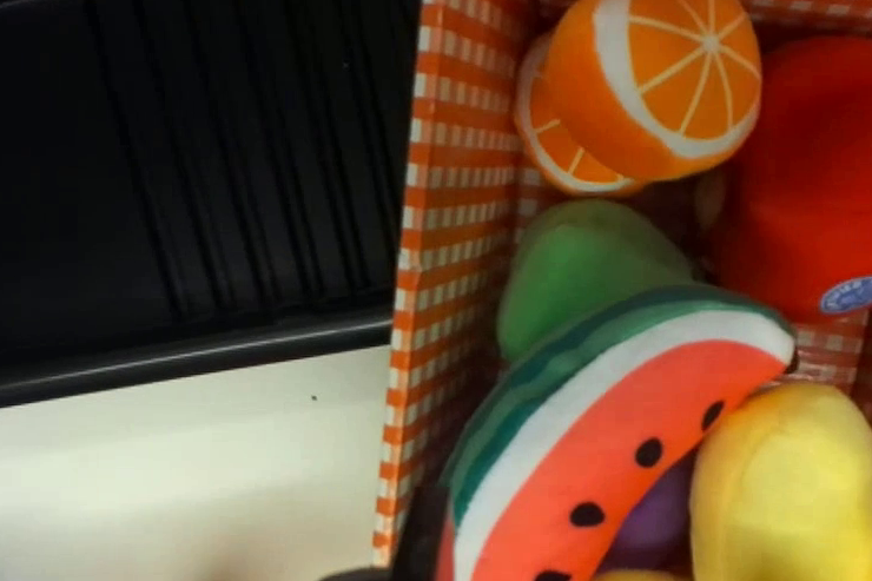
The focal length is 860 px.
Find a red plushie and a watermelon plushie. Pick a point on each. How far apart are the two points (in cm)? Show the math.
Red plushie: at (859, 173), depth ≈ 22.0 cm
Watermelon plushie: at (613, 397), depth ≈ 21.5 cm
Gap in the image plane ≈ 8.5 cm
Depth gap = 22.0 − 21.5 = 0.5 cm
Straight-line distance = √(gap in the image plane² + depth gap²) = √(8.5² + 0.5²) = 8.5 cm
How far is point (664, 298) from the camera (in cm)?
21.9
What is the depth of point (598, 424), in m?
0.217
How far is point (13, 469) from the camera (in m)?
0.361
